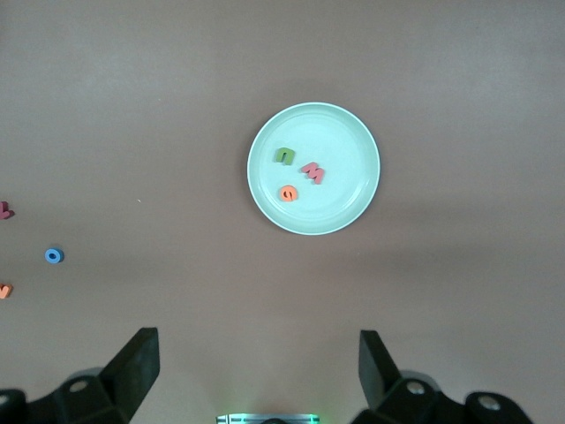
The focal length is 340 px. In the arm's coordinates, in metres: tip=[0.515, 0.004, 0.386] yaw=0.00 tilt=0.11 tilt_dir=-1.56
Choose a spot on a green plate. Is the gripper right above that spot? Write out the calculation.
Green plate: at (353, 132)
Where the gripper would land: (275, 197)
Offset right in the picture ≈ 0.118 m
Offset up in the picture ≈ 0.098 m
Picture right, in the arm's axes = (cos(yaw), sin(yaw)) = (cos(0.00), sin(0.00)) = (1.000, 0.000)
Picture up, in the arm's axes = (-sin(yaw), cos(yaw)) = (0.000, 1.000)
Move = offset right × picture right + offset up × picture up = 0.118 × (1.000, 0.000) + 0.098 × (0.000, 1.000) = (0.118, 0.098) m
New position = tip + move = (0.515, 0.004) + (0.118, 0.098) = (0.633, 0.102) m
Length of the move = √(0.118² + 0.098²) = 0.153 m
Lined up (within 0.02 m)? 0.153 ≥ 0.02, so no
